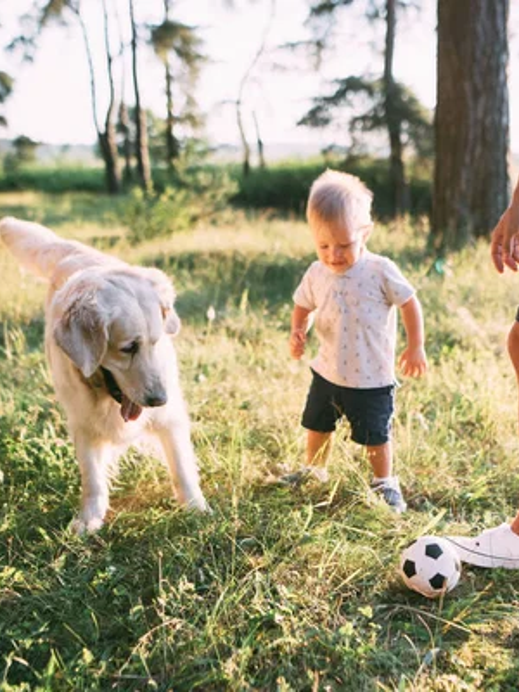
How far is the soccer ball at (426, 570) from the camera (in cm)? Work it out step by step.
Opposite edges: (398, 566), (461, 566)
True size ~ 22.7 cm
Size in the image = 461 - 398 = 63 px
Focal length ~ 640 px
Depth = focal length * true size / size in the image = 640 * 22.7 / 63 = 230.6 cm
